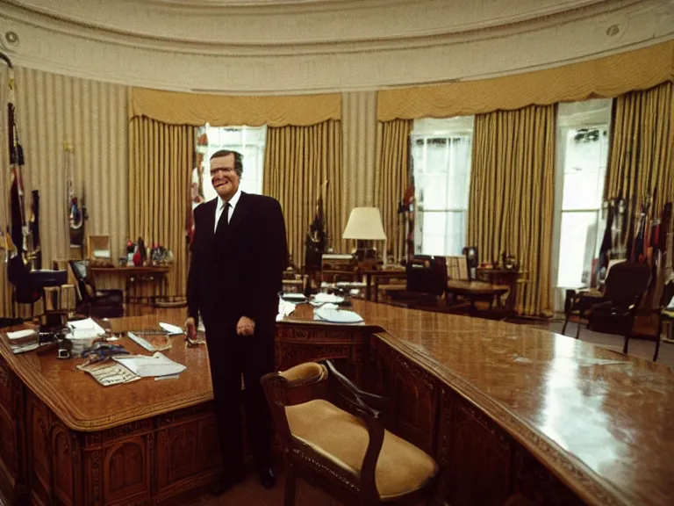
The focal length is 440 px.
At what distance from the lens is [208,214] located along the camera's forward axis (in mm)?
2020

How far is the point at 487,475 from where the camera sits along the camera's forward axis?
1516 mm

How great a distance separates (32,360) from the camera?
86.6 inches

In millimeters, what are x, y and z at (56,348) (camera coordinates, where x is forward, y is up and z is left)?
(2402, -515, 1517)

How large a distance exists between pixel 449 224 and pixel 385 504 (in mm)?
5796

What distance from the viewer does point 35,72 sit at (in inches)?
245

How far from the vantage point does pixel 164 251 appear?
7.00 m

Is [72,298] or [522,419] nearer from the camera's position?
[522,419]

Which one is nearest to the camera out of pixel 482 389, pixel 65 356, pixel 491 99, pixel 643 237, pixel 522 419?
pixel 522 419

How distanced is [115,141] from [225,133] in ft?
5.52

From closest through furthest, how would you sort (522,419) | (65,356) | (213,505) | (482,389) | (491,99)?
(522,419)
(482,389)
(213,505)
(65,356)
(491,99)

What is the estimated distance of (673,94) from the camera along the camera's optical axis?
503 centimetres

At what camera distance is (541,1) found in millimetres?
5855

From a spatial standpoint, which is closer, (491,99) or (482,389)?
(482,389)

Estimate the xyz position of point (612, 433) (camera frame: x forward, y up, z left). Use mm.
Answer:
(1074, -436, -666)

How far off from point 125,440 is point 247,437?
660 millimetres

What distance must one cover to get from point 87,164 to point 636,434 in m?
7.47

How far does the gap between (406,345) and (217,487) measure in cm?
105

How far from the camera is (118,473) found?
1.69 m

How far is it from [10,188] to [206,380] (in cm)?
525

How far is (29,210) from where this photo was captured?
20.2ft

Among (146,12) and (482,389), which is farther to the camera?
(146,12)

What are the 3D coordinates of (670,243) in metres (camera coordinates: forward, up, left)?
(5.12, 0.11, -3.85)
